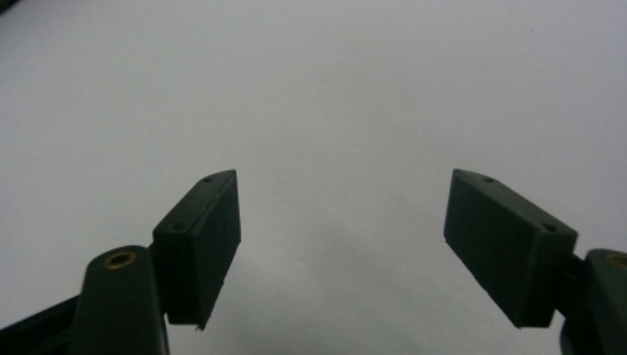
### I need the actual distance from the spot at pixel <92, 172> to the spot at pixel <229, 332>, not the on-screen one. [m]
Roughly 0.132 meters.

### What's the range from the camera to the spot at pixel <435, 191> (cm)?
Roughly 17.0 centimeters.

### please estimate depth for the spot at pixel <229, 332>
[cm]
Roughly 15.7 centimeters.

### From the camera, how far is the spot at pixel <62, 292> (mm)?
Roughly 174 millimeters.

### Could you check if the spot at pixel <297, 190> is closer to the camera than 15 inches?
Yes.

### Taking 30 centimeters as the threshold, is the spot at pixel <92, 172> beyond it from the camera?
No.

